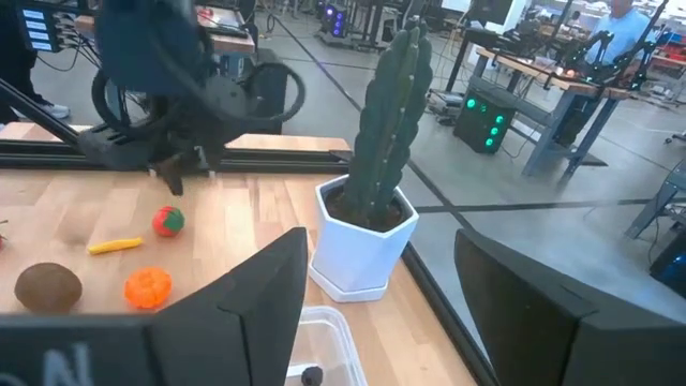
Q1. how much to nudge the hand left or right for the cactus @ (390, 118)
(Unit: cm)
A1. right: 4.3 cm

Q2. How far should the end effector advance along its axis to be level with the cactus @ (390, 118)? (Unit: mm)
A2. 290 mm

